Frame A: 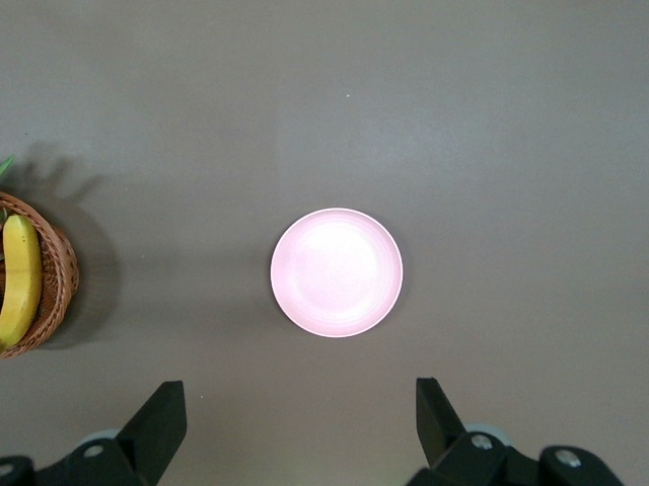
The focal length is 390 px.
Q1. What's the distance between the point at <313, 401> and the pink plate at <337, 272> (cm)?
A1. About 22.0 cm.

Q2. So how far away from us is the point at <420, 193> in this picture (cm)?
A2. I'd estimate 59.1 cm.

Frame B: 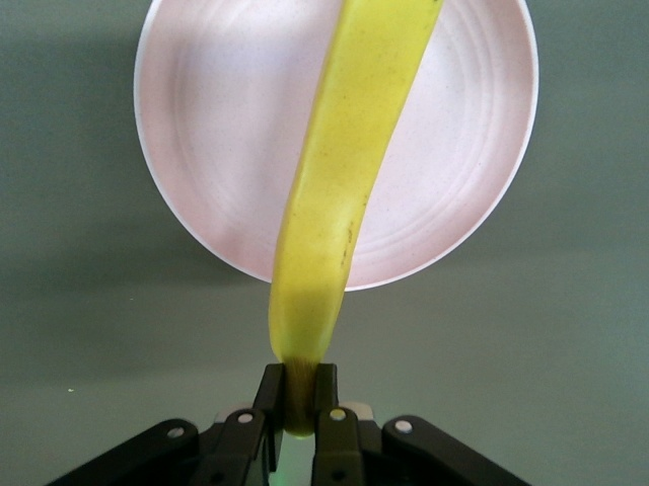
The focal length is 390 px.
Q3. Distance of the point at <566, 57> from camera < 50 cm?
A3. Yes

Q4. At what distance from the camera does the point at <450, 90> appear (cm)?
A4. It's roughly 20.2 cm from the lens.

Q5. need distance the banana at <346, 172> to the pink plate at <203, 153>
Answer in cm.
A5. ~10.5 cm

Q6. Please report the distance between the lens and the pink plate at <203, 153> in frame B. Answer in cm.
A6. Estimated at 21.3 cm.

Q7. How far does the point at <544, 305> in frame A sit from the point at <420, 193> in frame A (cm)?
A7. Best guess: 26.5 cm.

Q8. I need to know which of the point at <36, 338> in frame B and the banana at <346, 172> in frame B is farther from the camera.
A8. Probably the point at <36, 338> in frame B.

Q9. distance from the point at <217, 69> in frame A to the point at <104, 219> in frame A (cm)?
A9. Roughly 28.5 cm in a straight line.

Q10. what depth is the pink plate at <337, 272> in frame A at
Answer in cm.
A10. I'd say 60.2 cm.

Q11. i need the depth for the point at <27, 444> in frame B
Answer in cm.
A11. Its depth is about 35.5 cm.

